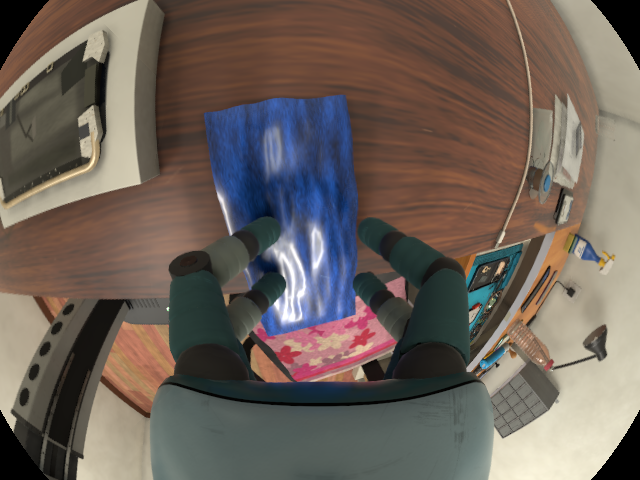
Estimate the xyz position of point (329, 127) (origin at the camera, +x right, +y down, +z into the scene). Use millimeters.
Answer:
(5, -61, 108)

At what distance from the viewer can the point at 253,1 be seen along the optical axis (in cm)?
6.3

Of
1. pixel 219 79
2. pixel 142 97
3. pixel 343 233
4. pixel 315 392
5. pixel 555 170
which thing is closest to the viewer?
pixel 315 392

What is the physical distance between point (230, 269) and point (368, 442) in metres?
0.077

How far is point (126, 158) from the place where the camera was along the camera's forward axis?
0.220 ft

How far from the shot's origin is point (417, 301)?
2.48 inches

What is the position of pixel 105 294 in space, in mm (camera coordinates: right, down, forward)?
(-175, 44, 112)

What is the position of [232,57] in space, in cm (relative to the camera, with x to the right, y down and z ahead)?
(-4.5, -9.4, 7.8)

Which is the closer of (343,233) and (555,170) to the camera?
(343,233)

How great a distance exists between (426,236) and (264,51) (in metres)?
0.173

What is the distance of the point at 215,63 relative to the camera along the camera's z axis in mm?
77

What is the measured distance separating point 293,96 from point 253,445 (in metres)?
0.131

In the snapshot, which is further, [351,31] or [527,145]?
[527,145]

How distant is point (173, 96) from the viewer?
0.079 m

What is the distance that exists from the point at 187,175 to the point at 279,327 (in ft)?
0.428

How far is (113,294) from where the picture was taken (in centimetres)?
11.5

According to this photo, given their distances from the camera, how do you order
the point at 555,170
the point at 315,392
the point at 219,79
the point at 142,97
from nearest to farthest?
the point at 315,392, the point at 142,97, the point at 219,79, the point at 555,170

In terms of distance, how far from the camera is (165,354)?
111.9cm

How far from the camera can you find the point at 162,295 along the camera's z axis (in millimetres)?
128

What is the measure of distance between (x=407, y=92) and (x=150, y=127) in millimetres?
150

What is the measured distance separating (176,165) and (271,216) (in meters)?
0.063

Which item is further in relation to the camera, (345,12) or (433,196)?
(433,196)

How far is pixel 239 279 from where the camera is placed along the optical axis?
13.9 cm
